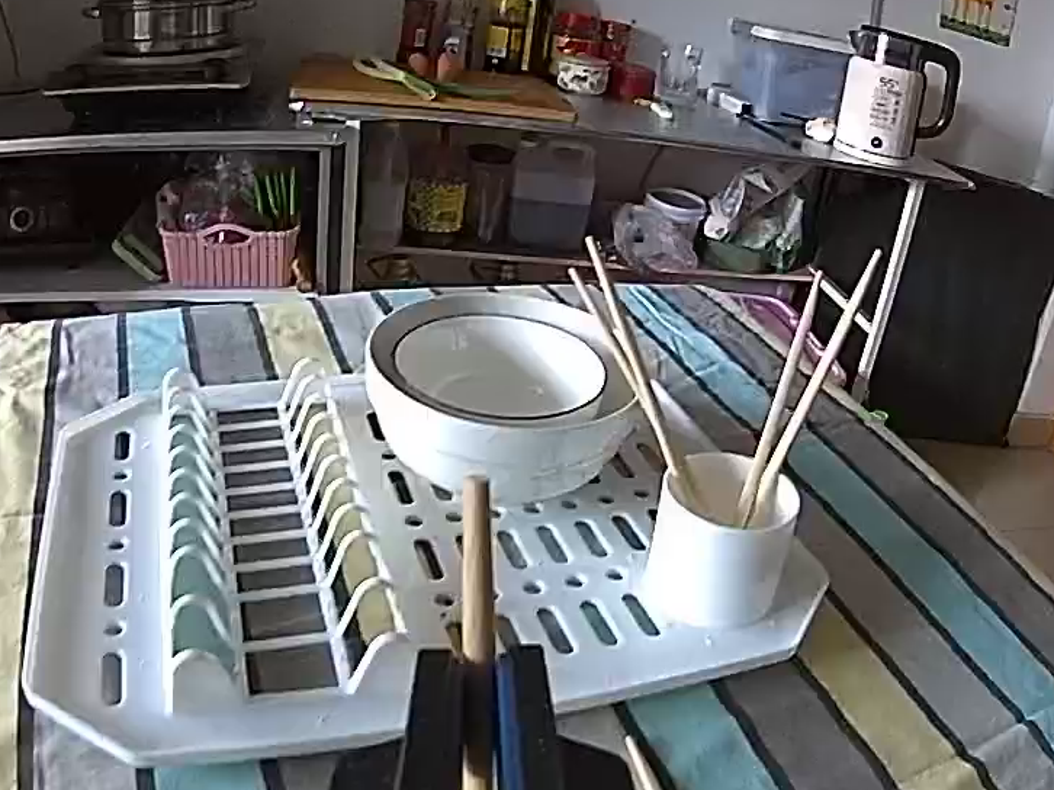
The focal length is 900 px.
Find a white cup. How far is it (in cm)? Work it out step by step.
Position in the image: (716, 574)
Opposite edges: (654, 527), (786, 555)
Apparent span = √((786 − 654)² + (555 − 527)²) = 135 px
Real span ≈ 6.5 cm
Distance = focal length × real span / apparent span = 900 × 6.5 / 135 = 43.3 cm
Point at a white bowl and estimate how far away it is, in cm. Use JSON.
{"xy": [539, 456], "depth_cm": 44.2}
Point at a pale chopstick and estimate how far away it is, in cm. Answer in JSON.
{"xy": [474, 488], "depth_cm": 16.5}
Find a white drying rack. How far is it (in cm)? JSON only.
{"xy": [248, 574], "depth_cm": 43.3}
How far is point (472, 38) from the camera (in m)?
1.610
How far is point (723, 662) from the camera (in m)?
0.393
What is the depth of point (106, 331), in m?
0.631
